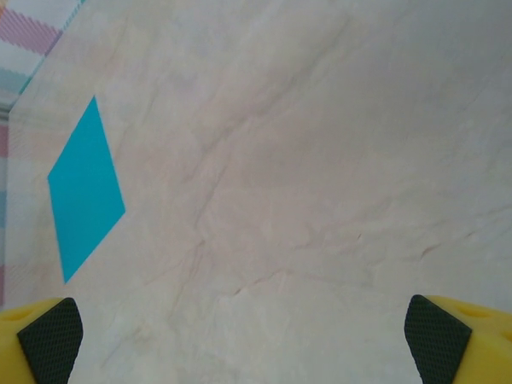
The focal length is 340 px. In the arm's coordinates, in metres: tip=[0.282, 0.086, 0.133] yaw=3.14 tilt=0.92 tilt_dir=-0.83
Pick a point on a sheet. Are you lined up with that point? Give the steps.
Sheet: pixel (84, 192)
Going straight down, the gripper lands at: (391, 277)
Offset right in the picture: about -0.398 m
Offset up in the picture: about 0.093 m
Picture right, in the arm's axes = (cos(yaw), sin(yaw)) = (cos(3.14), sin(3.14)) = (-1.000, 0.002)
Picture up, in the arm's axes = (-sin(yaw), cos(yaw)) = (-0.002, -1.000)
Move = offset right * picture right + offset up * picture up = -0.398 * (-1.000, 0.002) + 0.093 * (-0.002, -1.000) = (0.398, -0.094) m
New position = tip + move = (0.282, 0.086) + (0.398, -0.094) = (0.680, -0.008) m
Length of the move = sqrt(0.398^2 + (-0.094)^2) = 0.409 m
Lined up (within 0.02 m)? 0.409 >= 0.02, so no
